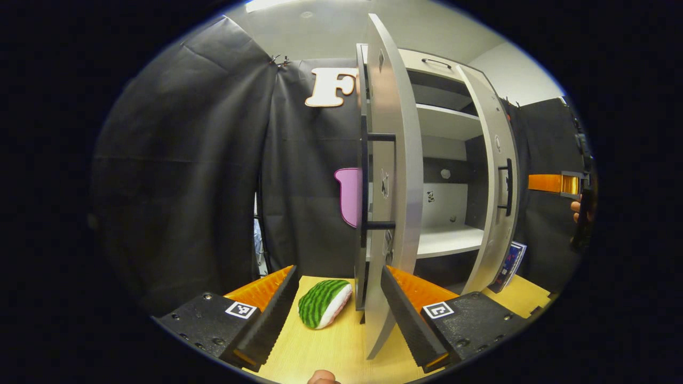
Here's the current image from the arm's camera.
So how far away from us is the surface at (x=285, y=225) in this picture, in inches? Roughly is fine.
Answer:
Approx. 28 in
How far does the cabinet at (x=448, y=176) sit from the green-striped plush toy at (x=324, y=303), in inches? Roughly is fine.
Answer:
Approx. 28 in
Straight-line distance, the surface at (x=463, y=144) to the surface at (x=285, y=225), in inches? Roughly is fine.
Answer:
Approx. 36 in
